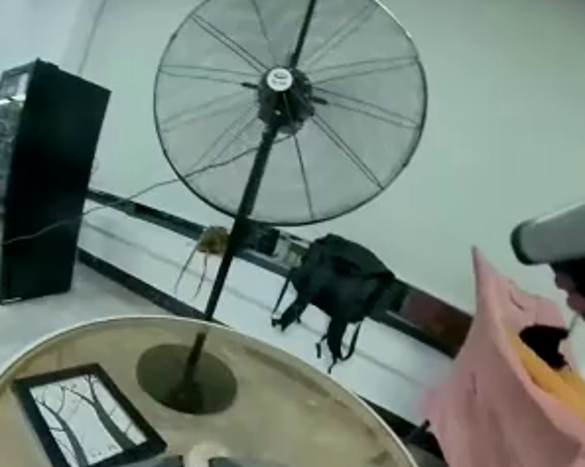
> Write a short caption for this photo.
A tilted view of a room with a large fan, a round table and a black bag by the wall.
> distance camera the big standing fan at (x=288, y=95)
86 centimetres
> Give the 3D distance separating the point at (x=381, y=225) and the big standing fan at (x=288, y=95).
86 centimetres
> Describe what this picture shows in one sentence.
A large round fan on a black pole stands behind a round table holding a dark-framed picture of bare trees, with a black bag on a ledge and pink fabric to the right.
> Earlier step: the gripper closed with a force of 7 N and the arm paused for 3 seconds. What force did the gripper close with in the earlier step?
7 N
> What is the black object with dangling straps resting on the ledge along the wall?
A backpack
